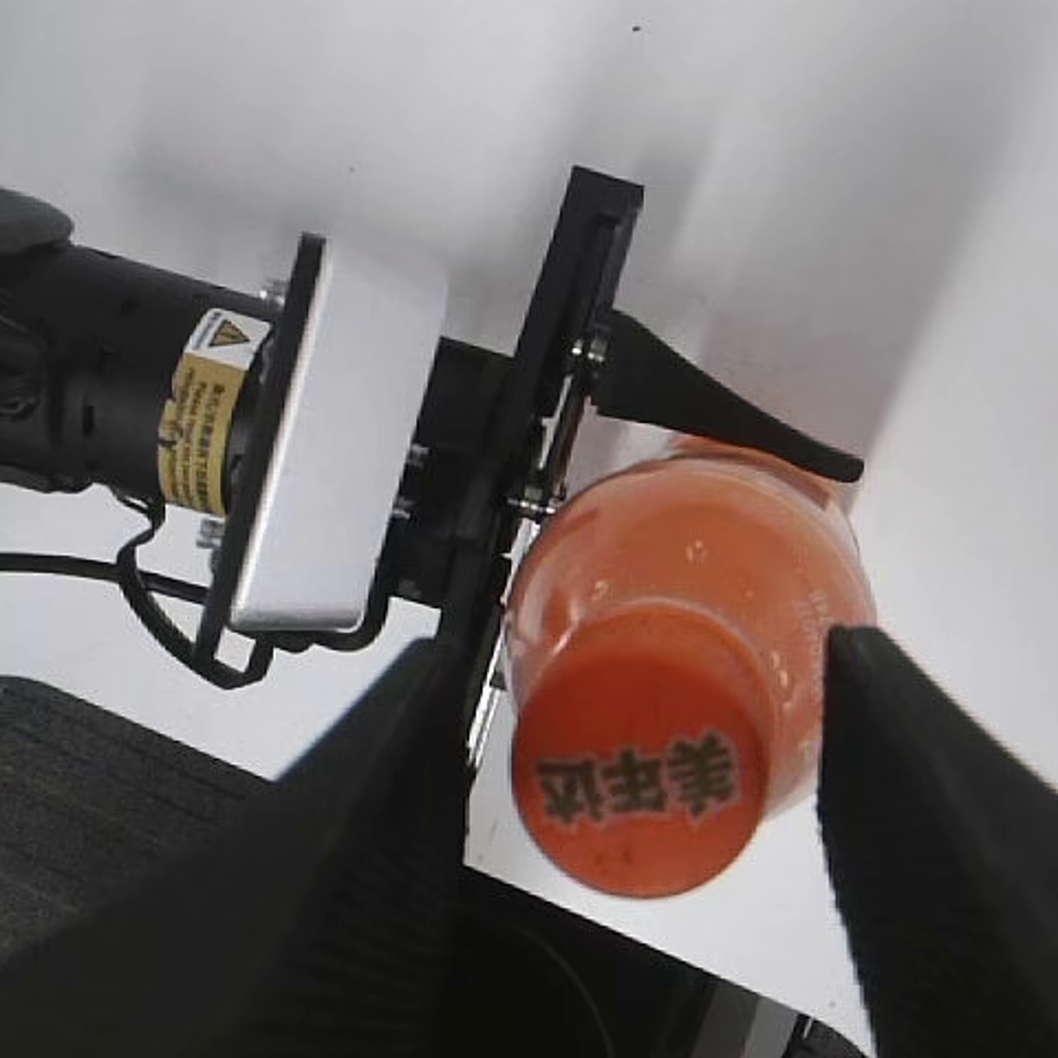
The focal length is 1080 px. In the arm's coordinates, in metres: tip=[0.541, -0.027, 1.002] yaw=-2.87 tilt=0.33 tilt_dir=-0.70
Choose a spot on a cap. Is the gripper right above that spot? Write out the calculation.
Cap: at (640, 776)
Going straight down, the gripper lands at: (645, 715)
Gap right in the image ~ 0.001 m
Gap up in the image ~ -0.005 m
Image right, in the arm's axes = (cos(yaw), sin(yaw)) = (cos(-2.87), sin(-2.87)) = (-0.963, -0.268)
Image up, in the arm's axes = (-sin(yaw), cos(yaw)) = (0.268, -0.963)
Move = gap right * image right + gap up * image up = 0.001 * (-0.963, -0.268) + (-0.005) * (0.268, -0.963) = (-0.002, 0.005) m
Goal = tip + move = (0.541, -0.027) + (-0.002, 0.005) = (0.539, -0.022) m
Distance to move = sqrt((-0.002)**2 + 0.005**2) = 0.005 m
Lined up (within 0.02 m)? 0.005 < 0.02, so yes
